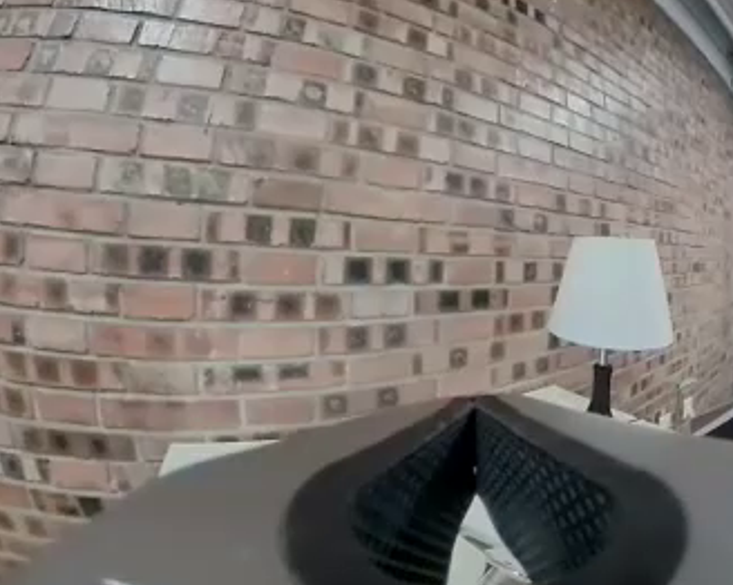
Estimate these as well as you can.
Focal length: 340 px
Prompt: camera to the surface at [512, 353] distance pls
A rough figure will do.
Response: 0.70 meters

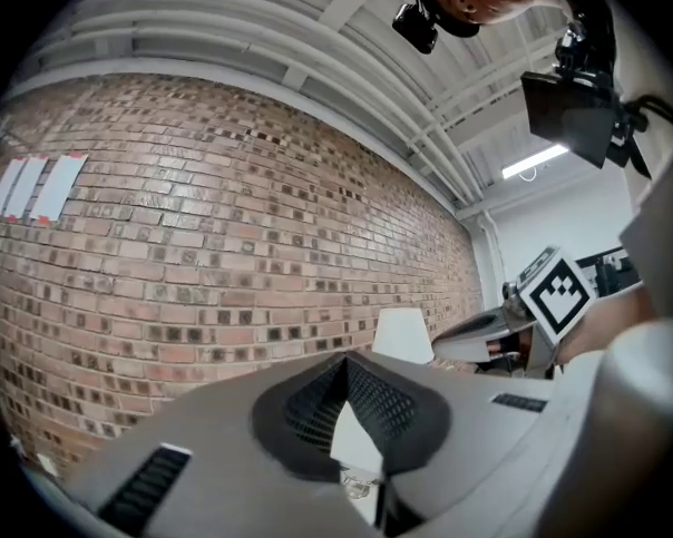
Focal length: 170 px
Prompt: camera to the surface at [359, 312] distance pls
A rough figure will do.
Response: 0.75 meters

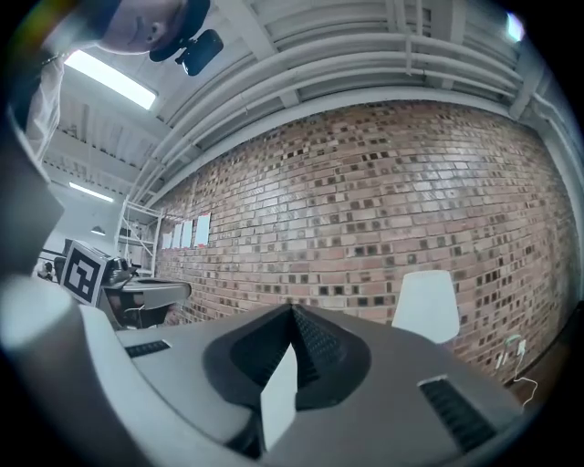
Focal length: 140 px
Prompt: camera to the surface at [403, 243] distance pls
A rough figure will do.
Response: 0.52 meters

